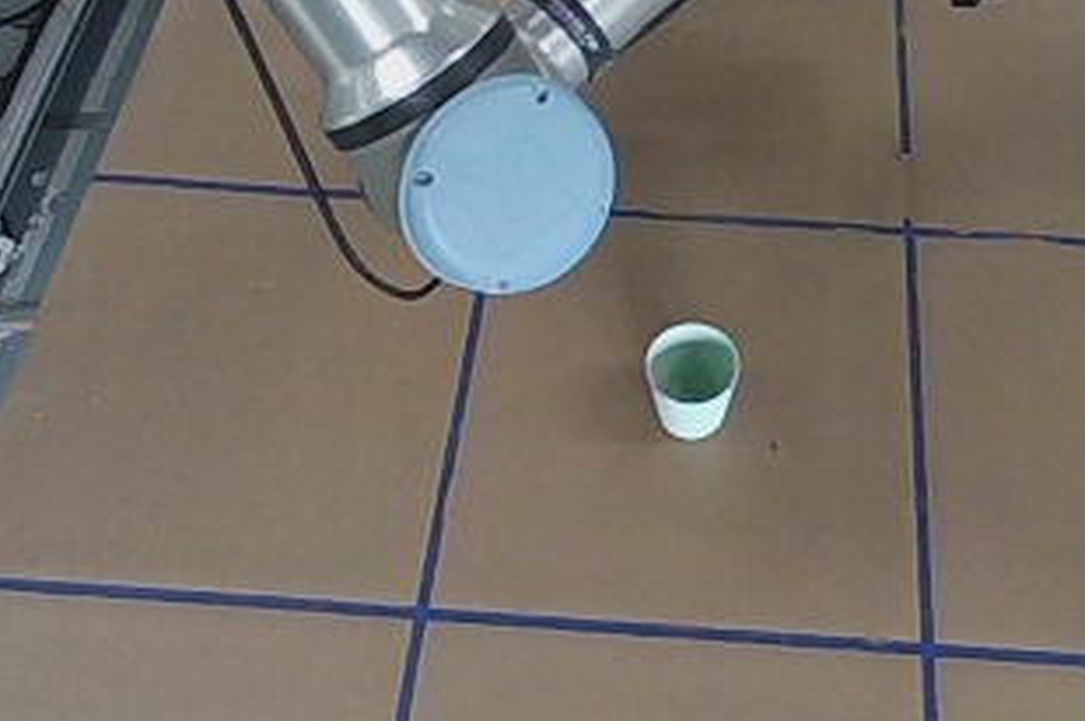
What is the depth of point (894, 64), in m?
1.359
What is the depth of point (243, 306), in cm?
118.8
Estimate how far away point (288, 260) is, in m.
1.218
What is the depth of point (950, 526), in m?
1.062
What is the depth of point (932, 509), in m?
1.072
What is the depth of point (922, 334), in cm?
117.0
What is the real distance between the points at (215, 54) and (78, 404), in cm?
41.8
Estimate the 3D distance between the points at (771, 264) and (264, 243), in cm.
48.2
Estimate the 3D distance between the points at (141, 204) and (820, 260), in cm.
65.7
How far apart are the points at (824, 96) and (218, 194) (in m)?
0.613
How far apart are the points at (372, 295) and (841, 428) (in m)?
0.443
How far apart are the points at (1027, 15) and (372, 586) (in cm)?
89.6
